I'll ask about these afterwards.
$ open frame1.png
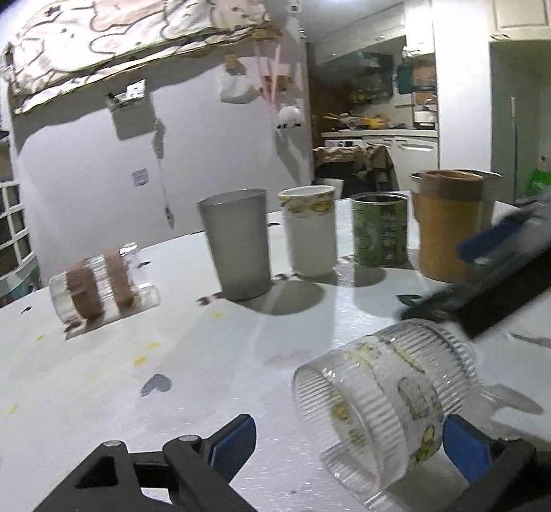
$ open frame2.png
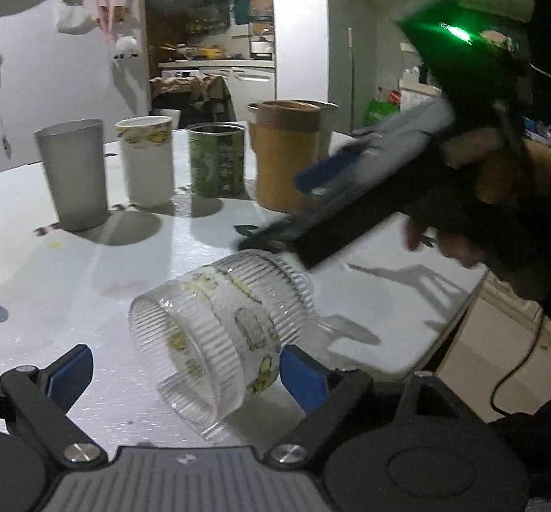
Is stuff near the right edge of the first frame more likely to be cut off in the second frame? no
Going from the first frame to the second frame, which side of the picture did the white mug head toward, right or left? left
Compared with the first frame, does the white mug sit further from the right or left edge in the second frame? right
